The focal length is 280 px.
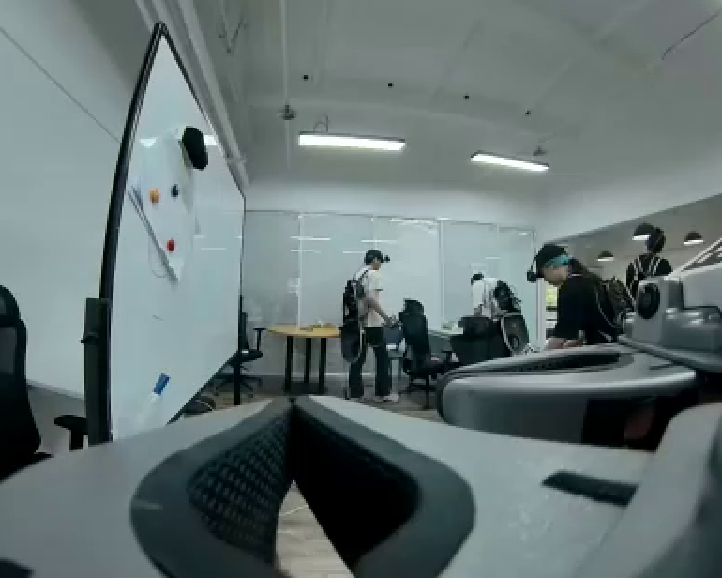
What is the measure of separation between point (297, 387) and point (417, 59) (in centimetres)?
419.3

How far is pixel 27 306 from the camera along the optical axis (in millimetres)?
731

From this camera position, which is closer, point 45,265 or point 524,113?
point 45,265

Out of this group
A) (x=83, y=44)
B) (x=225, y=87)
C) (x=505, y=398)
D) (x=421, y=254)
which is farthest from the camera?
(x=421, y=254)

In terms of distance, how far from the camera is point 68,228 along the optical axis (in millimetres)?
982

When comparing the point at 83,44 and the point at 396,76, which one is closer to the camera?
the point at 83,44

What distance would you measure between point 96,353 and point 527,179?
6.38 meters

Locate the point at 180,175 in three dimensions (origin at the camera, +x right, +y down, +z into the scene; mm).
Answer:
(-432, -280, 564)

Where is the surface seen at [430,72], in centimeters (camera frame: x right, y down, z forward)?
(100.6, -264.1, 303.5)

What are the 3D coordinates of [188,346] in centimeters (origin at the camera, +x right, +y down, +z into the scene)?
(-48.2, 17.6, 70.5)

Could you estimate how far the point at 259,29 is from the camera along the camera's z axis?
215.3 centimetres

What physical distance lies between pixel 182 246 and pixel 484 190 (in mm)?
5195

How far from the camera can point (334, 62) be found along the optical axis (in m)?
2.80

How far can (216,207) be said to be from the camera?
3.011ft

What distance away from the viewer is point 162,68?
38.6 cm

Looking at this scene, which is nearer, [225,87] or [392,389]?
[225,87]

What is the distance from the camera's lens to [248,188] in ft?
12.04

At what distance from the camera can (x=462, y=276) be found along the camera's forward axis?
458.8 centimetres

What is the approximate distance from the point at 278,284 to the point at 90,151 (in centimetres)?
281.6

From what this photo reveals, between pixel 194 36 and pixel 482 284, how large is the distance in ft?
11.78

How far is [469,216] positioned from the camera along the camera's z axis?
4.69 meters

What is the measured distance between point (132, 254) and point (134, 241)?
2.5 cm

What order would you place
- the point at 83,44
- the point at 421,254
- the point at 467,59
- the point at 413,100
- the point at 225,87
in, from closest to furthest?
the point at 83,44
the point at 225,87
the point at 467,59
the point at 413,100
the point at 421,254
